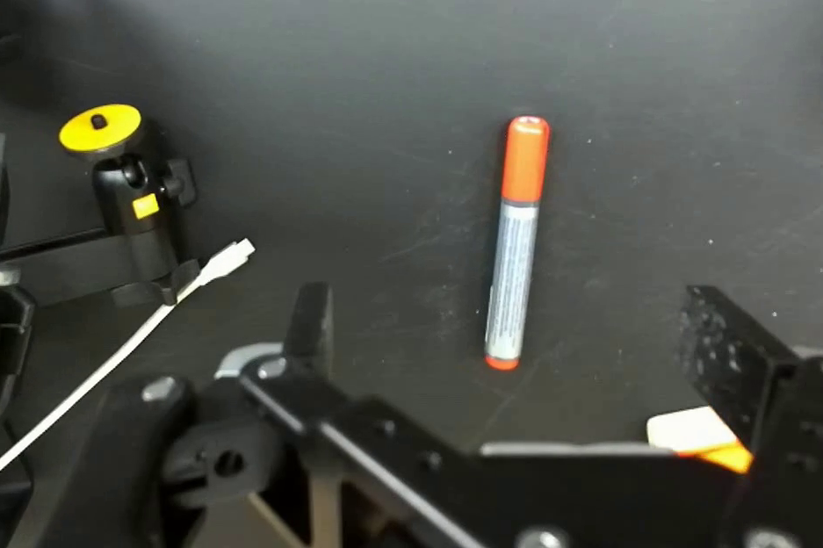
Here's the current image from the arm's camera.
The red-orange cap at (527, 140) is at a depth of 11.3 in.
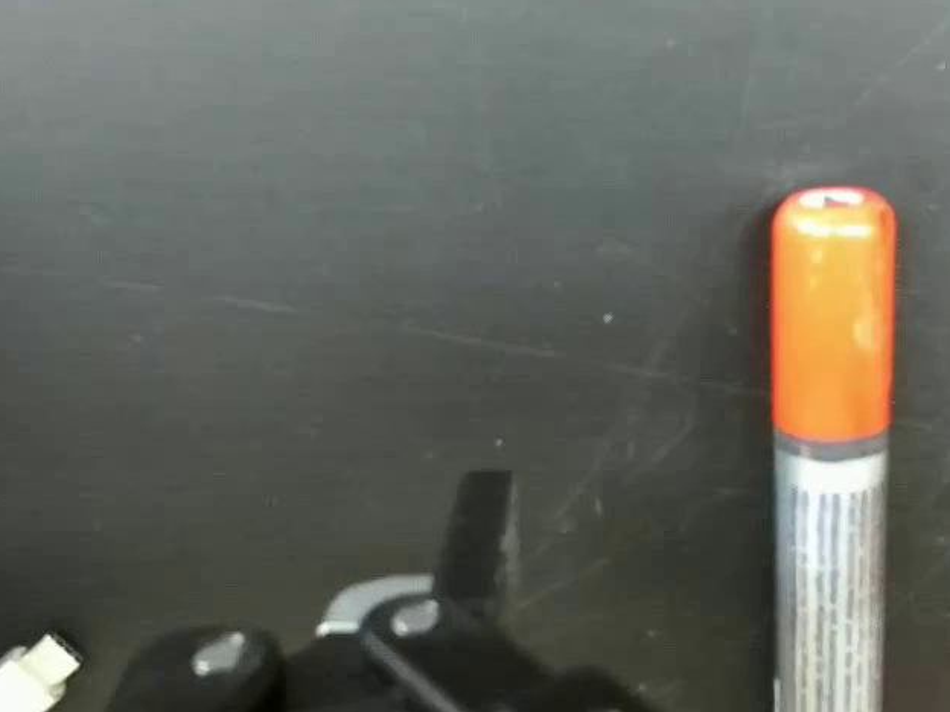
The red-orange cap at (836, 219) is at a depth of 6.3 in.
